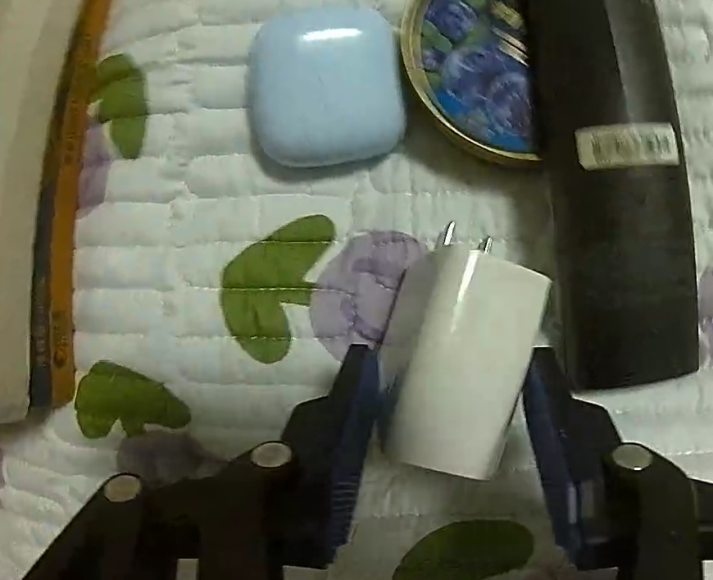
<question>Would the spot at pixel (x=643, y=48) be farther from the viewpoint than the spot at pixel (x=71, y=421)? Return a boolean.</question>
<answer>False</answer>
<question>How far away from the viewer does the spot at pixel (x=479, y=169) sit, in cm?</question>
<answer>14.1</answer>
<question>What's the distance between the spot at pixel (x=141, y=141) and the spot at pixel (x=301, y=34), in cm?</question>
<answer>7.4</answer>
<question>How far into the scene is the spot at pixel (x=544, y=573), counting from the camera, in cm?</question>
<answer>12.6</answer>
